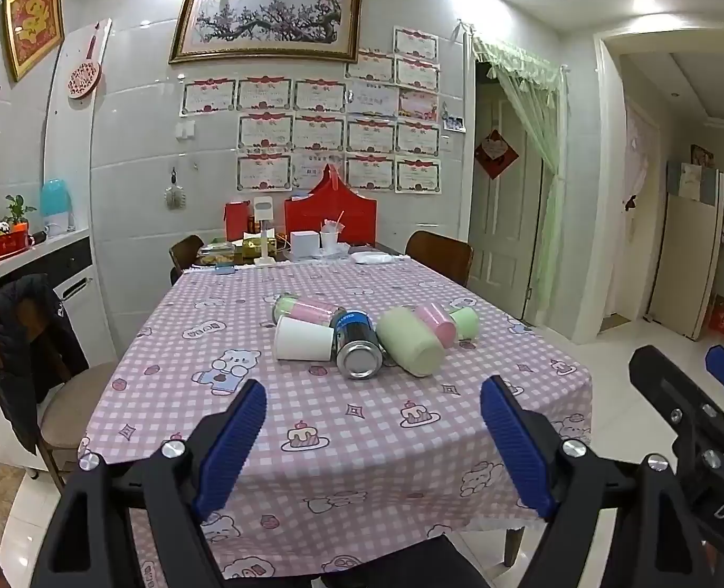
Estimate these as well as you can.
**Question:** In terms of distance from the camera, does the spot at column 477, row 244 exceed the spot at column 226, row 258?
**Answer:** yes

**Question:** How far away does the spot at column 585, row 223 sit from the point where this was shot?
**Answer:** 1924 millimetres

**Question:** Give the depth of the spot at column 255, row 449 relative to the camera.
**Answer:** 319 millimetres

**Question:** Give the depth of the spot at column 352, row 73 relative to the camera.
**Answer:** 1407 millimetres

**Question:** In three-dimensional space, how far apart are the spot at column 226, row 258 and the spot at column 414, row 545?
**Answer:** 1087 millimetres

**Question:** Distance of the spot at column 414, row 545 from the lens?
**Answer:** 366 millimetres

